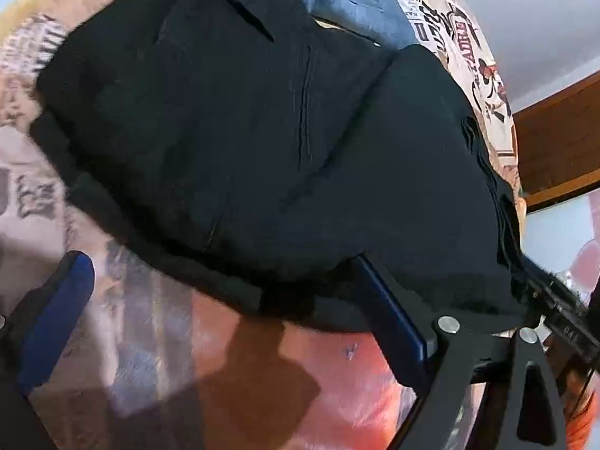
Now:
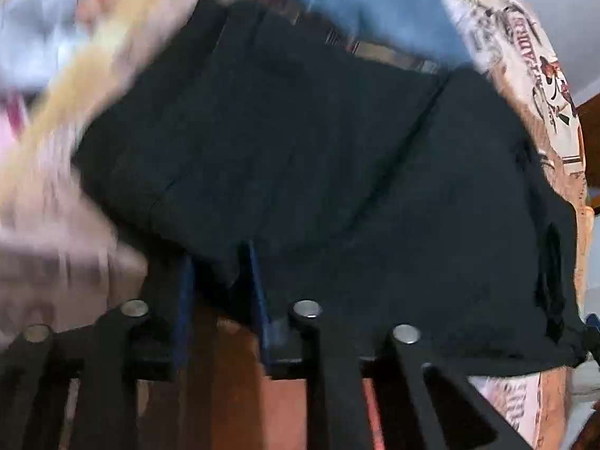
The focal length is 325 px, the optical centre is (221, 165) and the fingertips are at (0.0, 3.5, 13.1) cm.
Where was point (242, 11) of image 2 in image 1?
out of view
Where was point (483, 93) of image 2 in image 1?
[431, 67]
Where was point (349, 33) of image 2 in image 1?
[307, 4]
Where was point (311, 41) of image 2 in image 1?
out of view
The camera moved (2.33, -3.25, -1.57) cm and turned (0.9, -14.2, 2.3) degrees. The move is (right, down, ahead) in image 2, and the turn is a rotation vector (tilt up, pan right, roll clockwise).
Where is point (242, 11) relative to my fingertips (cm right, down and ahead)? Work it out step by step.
Match in image 1: out of view, so can't triangulate
Depth: about 18.5 cm
Right of the camera: about 1.3 cm
Down from the camera: about -9.6 cm
Offset = (right, down, depth) - fingertips = (1.3, -9.6, 18.5) - (0.0, 3.5, 13.1) = (1.3, -13.1, 5.4) cm
If I closed now, would that point be between the fingertips? no
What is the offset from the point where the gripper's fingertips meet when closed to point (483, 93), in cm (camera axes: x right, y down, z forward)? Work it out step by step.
Match in image 1: (431, 67)
Lens distortion: too large to triangulate
Depth: about 20.6 cm
Right of the camera: about 22.5 cm
Down from the camera: about -6.2 cm
Offset = (right, down, depth) - fingertips = (22.5, -6.2, 20.6) - (0.0, 3.5, 13.1) = (22.5, -9.7, 7.5) cm
If I closed now, would that point be between the fingertips? no
